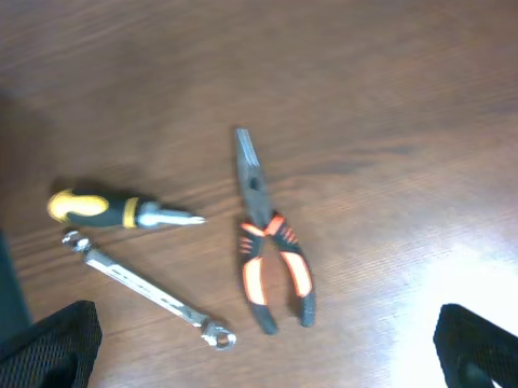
What's the along-axis gap between the gripper tips and the long-nose pliers in centimetres? Answer: 17.1 cm.
What forward distance along the tool axis separates the fingertips from the yellow-black screwdriver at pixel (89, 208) in centimetres? Answer: 16.6 cm.
Is the small wrench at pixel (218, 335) leftward or rightward of the gripper? Answer: Left.
